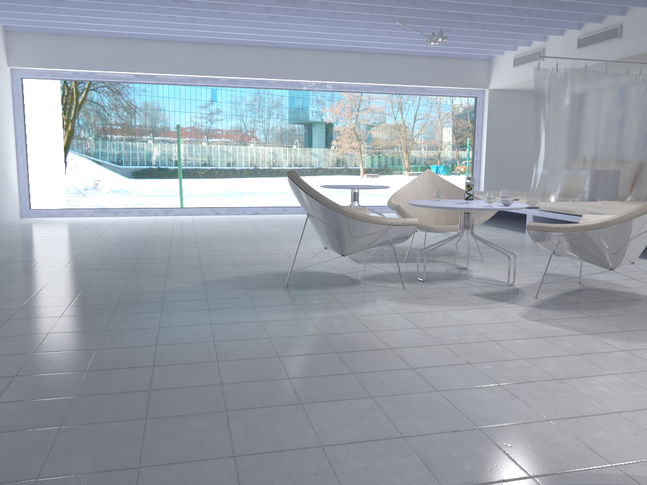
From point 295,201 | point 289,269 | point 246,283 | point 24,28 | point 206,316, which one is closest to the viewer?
point 206,316

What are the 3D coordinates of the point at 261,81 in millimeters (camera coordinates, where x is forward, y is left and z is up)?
(8279, 910, 2385)

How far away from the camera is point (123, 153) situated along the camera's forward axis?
31.1 ft

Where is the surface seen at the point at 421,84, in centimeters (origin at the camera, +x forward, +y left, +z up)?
(873, -152, 246)

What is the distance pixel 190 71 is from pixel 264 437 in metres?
7.12

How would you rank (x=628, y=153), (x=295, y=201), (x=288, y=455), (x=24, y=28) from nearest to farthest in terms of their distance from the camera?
(x=288, y=455), (x=628, y=153), (x=24, y=28), (x=295, y=201)

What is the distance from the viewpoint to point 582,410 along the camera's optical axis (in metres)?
1.86

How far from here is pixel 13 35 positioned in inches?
287

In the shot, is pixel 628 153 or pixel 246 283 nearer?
pixel 246 283

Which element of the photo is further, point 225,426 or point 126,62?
point 126,62

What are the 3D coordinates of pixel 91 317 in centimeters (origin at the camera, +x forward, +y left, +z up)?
(290, 120, -39)

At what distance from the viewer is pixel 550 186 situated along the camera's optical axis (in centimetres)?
636

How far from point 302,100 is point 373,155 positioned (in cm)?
167

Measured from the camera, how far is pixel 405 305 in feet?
10.5

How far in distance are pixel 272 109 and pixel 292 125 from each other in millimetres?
451

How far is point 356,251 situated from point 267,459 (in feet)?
7.08

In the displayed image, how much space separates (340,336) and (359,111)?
27.2 ft

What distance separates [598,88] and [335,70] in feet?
12.1

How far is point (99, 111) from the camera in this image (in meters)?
9.31

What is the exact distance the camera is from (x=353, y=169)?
1051cm

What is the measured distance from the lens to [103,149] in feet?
30.9

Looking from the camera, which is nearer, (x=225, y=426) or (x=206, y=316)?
(x=225, y=426)

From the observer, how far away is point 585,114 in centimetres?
632
